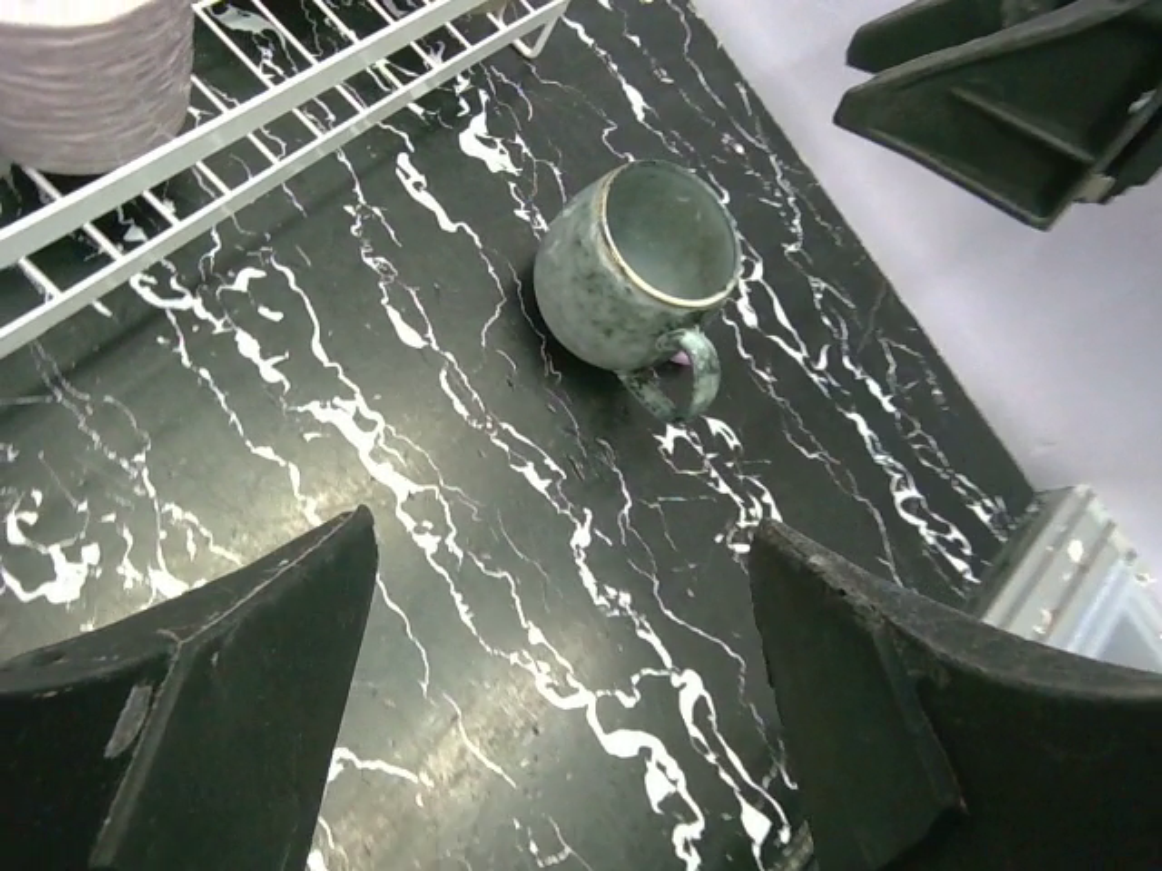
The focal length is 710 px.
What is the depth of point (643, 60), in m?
0.492
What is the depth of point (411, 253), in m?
0.377
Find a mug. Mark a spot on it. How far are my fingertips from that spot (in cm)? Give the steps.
Where the fingertips would meet: at (559, 531), depth ≈ 14.9 cm
Mug: at (614, 258), depth ≈ 32.1 cm
Ahead = object depth − fingertip depth = 32.1 − 14.9 = 17.2 cm
Right of the fingertips ≈ 2.3 cm
Down from the fingertips ≈ -10.1 cm
Distance = √(ahead² + right² + down²) = √(17.2² + 2.3² + (-10.1)²) = 20.1 cm
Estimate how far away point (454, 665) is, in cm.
32.9
